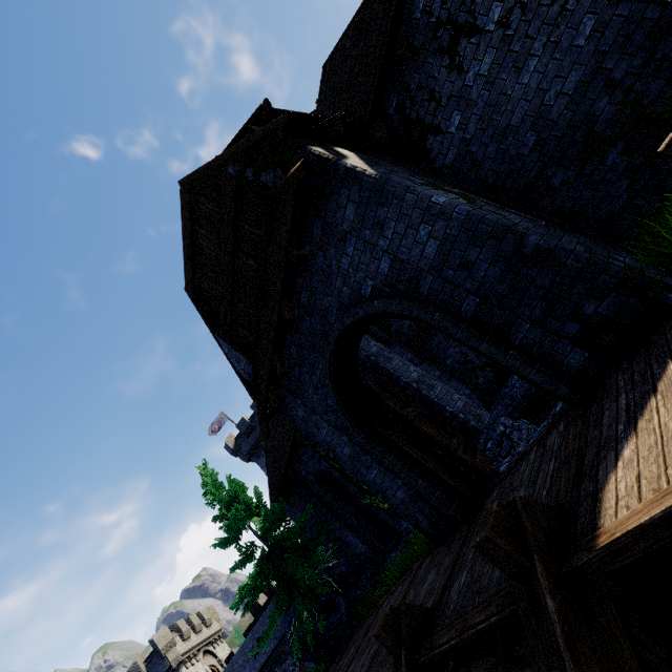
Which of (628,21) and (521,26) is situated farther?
(521,26)

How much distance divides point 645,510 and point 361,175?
4892 millimetres

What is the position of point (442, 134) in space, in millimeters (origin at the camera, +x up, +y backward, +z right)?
(4173, -6973, 2212)

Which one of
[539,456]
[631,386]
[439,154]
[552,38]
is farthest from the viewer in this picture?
[439,154]

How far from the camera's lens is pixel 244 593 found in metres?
12.5

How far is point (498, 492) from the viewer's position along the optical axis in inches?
218

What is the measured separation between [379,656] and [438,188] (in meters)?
8.29

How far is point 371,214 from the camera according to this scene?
527 centimetres

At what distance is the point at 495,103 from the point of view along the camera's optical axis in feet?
20.5

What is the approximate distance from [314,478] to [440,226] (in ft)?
43.2

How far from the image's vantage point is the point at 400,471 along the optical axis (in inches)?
266

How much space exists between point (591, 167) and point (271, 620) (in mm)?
16324

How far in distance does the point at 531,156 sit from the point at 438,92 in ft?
7.47

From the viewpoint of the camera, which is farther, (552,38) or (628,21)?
(552,38)

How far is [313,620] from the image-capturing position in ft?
41.6

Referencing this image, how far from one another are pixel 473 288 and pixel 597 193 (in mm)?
3392

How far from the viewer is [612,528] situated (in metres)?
2.23

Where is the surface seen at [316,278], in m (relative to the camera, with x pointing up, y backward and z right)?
(1.11, -6.52, -0.38)

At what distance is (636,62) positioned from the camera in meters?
5.05

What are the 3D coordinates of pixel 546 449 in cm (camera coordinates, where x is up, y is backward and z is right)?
(-156, -460, 288)

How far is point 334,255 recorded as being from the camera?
605cm

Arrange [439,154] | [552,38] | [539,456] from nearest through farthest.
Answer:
[539,456] < [552,38] < [439,154]

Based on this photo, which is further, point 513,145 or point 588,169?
point 513,145
